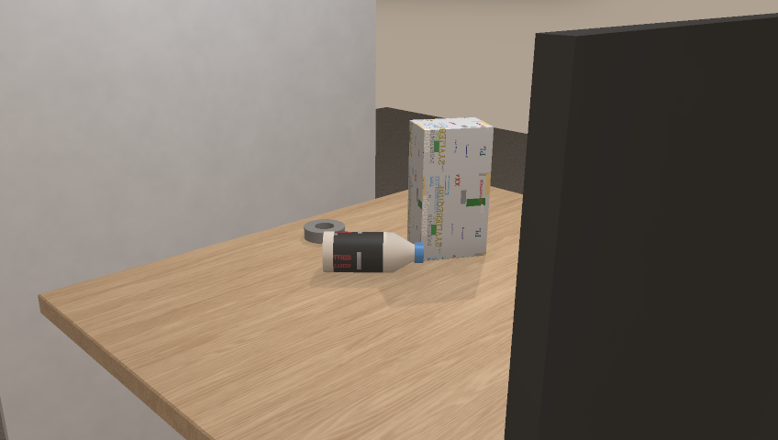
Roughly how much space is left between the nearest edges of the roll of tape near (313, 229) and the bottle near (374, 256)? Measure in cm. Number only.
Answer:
7.9
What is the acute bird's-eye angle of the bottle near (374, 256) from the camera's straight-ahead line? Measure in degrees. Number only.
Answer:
90
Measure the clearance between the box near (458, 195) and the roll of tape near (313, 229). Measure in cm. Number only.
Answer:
10.6
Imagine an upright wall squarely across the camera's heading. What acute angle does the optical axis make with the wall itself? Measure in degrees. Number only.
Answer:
71
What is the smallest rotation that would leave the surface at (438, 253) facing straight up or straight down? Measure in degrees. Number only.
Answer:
90
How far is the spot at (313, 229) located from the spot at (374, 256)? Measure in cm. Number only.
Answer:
18.4
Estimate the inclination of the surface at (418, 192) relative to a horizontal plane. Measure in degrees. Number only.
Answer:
90
